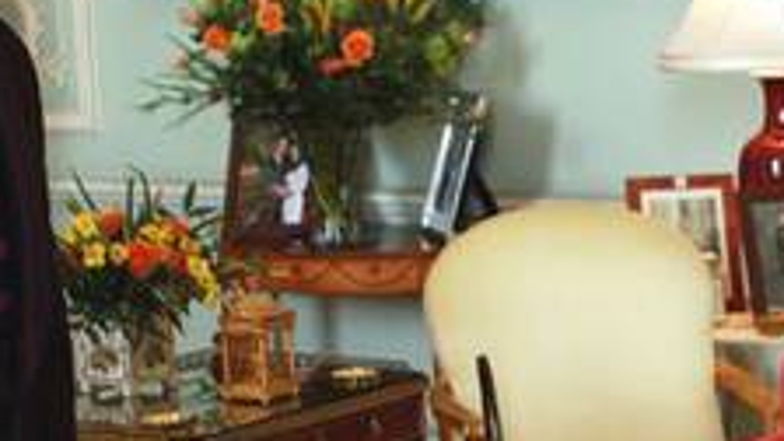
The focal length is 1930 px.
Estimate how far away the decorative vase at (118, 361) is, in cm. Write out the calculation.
Edge pixels: (75, 366), (177, 366)
Real size: about 19.5 cm
Apparent size = 177 - 75 = 102 px
Depth = focal length * real size / apparent size = 1930 * 19.5 / 102 = 369.0 cm
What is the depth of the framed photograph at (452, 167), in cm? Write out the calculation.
Edge pixels: (477, 93), (444, 242)
Real size: about 38.6 cm
Apparent size = sqrt((477 - 444)^2 + (242 - 93)^2) = 153 px
Depth = focal length * real size / apparent size = 1930 * 38.6 / 153 = 486.9 cm
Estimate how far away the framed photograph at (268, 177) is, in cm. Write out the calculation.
Edge pixels: (268, 127), (268, 248)
Real size: about 31.6 cm
Apparent size = 248 - 127 = 121 px
Depth = focal length * real size / apparent size = 1930 * 31.6 / 121 = 504.0 cm
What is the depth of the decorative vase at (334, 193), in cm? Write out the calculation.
Edge pixels: (332, 126), (344, 243)
Real size: about 29.9 cm
Apparent size = sqrt((344 - 332)^2 + (243 - 126)^2) = 118 px
Depth = focal length * real size / apparent size = 1930 * 29.9 / 118 = 489.0 cm
